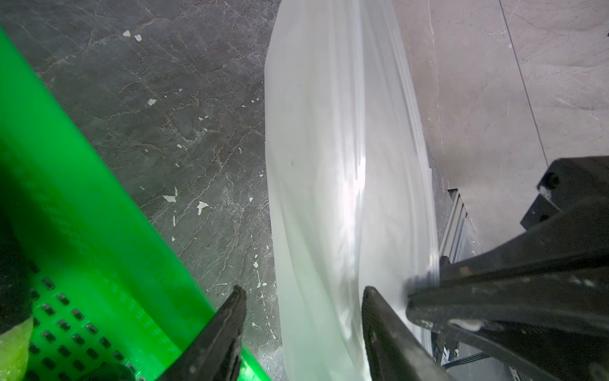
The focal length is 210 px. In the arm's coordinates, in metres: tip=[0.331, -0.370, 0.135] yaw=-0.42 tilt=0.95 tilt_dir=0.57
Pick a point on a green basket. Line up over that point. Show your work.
Green basket: at (123, 307)
Going straight down, the gripper lands at: (304, 302)
Error right in the image ≈ -0.064 m
Error up in the image ≈ -0.011 m
Image right, in the arm's axes = (cos(yaw), sin(yaw)) = (cos(-0.42), sin(-0.42)) = (0.913, -0.408)
Image up, in the arm's axes = (-sin(yaw), cos(yaw)) = (0.408, 0.913)
Move = error right × image right + error up × image up = -0.064 × (0.913, -0.408) + (-0.011) × (0.408, 0.913) = (-0.063, 0.016) m
New position = tip + move = (0.331, -0.370) + (-0.063, 0.016) = (0.268, -0.354) m
Distance to move = √((-0.063)² + 0.016²) = 0.065 m
Lined up before the move (within 0.02 m)? 0.065 ≥ 0.02, so no
